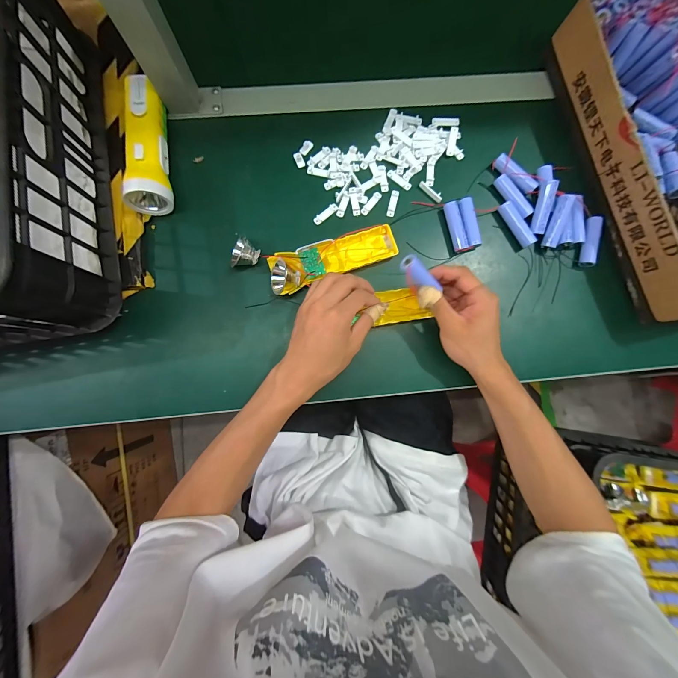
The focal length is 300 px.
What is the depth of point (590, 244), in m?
0.391
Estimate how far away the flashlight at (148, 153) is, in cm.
36.8
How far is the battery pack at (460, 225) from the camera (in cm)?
39.4
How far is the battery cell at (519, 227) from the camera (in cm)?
39.8
